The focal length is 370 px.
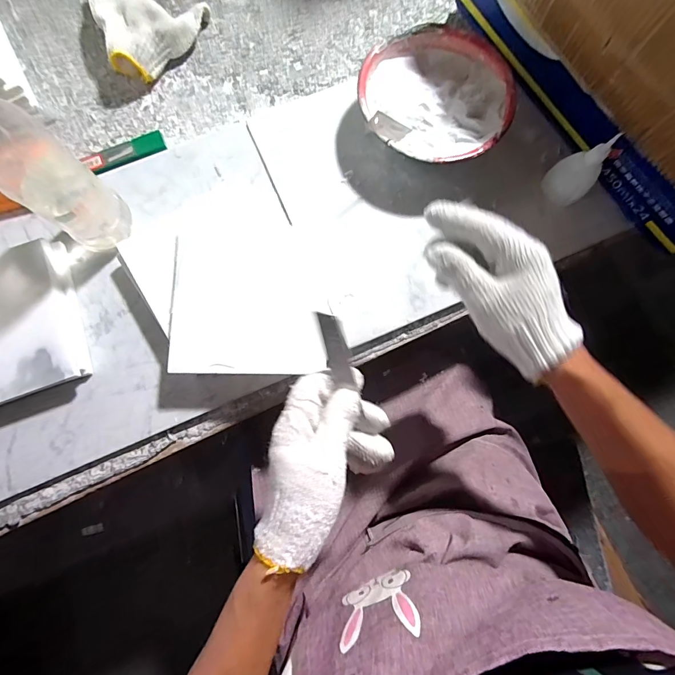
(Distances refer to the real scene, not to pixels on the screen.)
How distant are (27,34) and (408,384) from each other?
665mm

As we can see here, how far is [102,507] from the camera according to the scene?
1.163 metres

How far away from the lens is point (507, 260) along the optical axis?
10.73 inches

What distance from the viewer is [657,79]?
32.8 cm

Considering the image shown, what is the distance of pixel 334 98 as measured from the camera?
0.459 metres

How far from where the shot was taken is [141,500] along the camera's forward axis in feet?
3.822

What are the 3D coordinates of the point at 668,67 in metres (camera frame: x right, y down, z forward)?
(0.281, -0.230, 0.317)

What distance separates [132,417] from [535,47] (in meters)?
0.591

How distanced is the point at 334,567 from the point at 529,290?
0.328 meters

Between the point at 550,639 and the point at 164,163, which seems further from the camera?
the point at 164,163

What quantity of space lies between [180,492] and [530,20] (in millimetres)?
1315

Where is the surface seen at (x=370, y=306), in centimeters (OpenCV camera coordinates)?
(3.7, -3.5, 41.5)

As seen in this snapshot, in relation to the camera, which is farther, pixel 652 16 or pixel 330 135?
pixel 330 135

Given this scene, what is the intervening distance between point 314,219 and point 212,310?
158 mm

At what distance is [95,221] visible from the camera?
15.14 inches

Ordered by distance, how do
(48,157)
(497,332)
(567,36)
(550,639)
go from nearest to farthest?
(550,639) < (497,332) < (48,157) < (567,36)

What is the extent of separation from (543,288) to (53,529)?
150.8 centimetres

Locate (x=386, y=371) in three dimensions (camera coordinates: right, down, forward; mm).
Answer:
(69, 48, 528)

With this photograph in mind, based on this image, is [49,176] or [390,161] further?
[390,161]

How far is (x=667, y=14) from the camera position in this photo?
0.297 meters

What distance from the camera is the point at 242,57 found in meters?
0.470

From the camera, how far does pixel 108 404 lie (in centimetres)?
39.3

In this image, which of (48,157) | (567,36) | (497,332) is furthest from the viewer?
(567,36)
